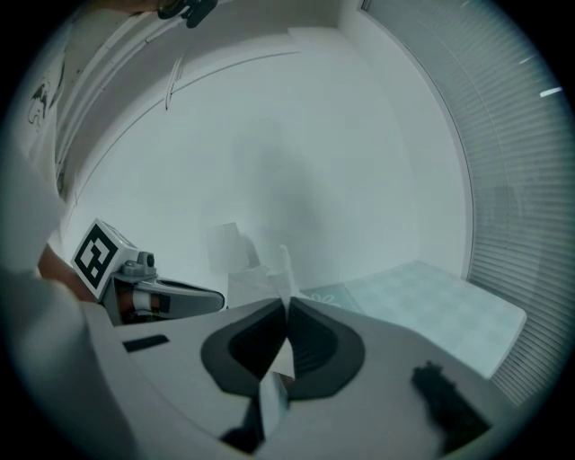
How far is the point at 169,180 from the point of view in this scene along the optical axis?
22.97 inches

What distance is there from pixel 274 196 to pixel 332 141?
375mm

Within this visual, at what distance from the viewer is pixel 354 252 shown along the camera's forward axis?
60.1 centimetres

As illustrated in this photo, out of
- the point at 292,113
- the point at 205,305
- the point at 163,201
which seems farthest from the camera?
the point at 163,201

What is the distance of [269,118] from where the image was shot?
0.542 meters

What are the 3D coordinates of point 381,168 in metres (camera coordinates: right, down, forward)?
(0.449, -0.294, 0.555)

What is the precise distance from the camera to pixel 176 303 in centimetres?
11.3

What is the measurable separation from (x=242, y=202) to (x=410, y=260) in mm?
925

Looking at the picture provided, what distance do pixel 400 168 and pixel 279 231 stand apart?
2.273ft

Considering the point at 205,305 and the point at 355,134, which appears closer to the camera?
the point at 205,305

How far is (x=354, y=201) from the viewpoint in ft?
1.894

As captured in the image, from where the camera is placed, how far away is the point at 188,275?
630mm

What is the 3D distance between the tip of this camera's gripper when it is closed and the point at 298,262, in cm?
51.9

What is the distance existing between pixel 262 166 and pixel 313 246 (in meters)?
0.424

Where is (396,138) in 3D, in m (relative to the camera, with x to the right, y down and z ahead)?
(0.574, -0.481, 0.532)

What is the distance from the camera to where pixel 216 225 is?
60.1 cm

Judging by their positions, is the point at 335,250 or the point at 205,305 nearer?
the point at 205,305

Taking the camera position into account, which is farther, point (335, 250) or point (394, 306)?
point (335, 250)

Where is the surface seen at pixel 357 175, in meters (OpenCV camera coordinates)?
(0.314, -0.245, 0.564)

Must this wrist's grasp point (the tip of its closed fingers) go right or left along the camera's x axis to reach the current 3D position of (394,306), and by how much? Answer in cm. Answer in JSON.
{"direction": "right", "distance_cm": 37.9}

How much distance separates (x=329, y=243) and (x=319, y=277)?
171 millimetres

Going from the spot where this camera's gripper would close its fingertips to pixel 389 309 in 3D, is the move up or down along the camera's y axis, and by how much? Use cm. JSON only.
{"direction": "down", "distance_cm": 22.6}

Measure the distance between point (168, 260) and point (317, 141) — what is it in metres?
1.022

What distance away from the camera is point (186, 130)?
552mm

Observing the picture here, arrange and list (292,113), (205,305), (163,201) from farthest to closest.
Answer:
(163,201)
(292,113)
(205,305)

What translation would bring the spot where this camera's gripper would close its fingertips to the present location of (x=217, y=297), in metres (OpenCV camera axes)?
(-0.087, 0.038, 0.050)

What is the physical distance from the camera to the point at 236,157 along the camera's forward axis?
56.7 centimetres
